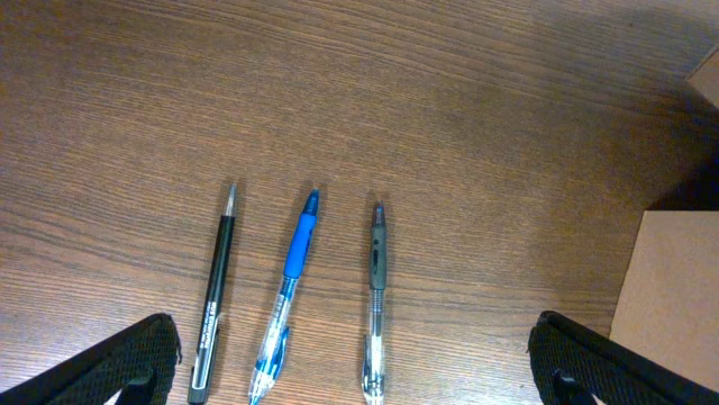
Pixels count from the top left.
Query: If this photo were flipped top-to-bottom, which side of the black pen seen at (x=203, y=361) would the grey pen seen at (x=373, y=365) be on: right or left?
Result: right
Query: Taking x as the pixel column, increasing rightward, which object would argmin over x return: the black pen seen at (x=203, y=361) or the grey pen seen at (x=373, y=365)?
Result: the black pen
